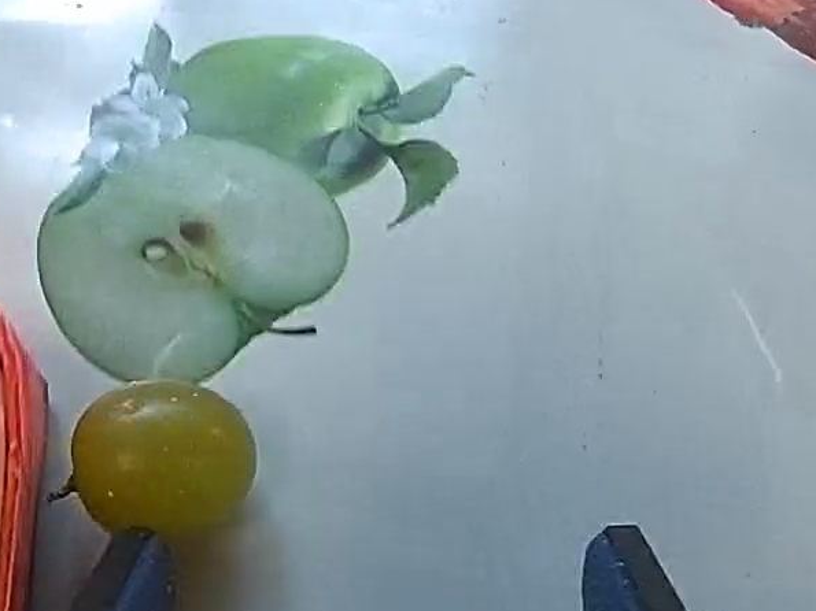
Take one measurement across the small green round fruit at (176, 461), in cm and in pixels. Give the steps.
Physical size ~ 2.9 cm
Edges: (70, 441), (255, 476)
Size in the image = sqrt((255 - 70)**2 + (476 - 441)**2) = 188 px
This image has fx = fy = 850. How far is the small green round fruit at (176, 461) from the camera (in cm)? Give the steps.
Distance from the camera = focal length * physical size / size in the image = 850 * 2.9 / 188 = 13.1 cm
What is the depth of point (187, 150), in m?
0.170
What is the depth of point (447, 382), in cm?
14.7
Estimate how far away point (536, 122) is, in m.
0.179
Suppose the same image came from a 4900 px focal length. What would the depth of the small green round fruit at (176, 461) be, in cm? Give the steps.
Distance from the camera = focal length * physical size / size in the image = 4900 * 2.9 / 188 = 75.6 cm
